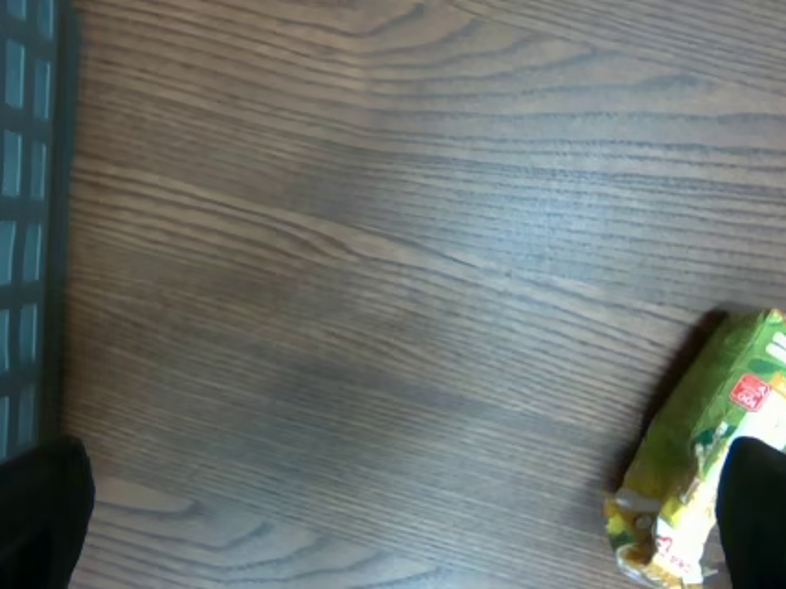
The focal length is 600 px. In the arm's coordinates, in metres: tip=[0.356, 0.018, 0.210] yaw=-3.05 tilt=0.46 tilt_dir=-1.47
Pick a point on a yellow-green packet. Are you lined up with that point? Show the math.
Yellow-green packet: at (764, 385)
Going straight down, the gripper lands at: (394, 326)
Offset right in the image ≈ 0.163 m
Offset up in the image ≈ -0.018 m
Image right, in the arm's axes = (cos(yaw), sin(yaw)) = (cos(-3.05), sin(-3.05)) = (-0.996, -0.091)
Image up, in the arm's axes = (-sin(yaw), cos(yaw)) = (0.091, -0.996)
Move = offset right × image right + offset up × image up = 0.163 × (-0.996, -0.091) + (-0.018) × (0.091, -0.996) = (-0.164, 0.003) m
Target = tip + move = (0.356, 0.018) + (-0.164, 0.003) = (0.192, 0.021) m
Length of the move = √((-0.164)² + 0.003²) = 0.164 m
Lined up (within 0.02 m)? 0.164 ≥ 0.02, so no
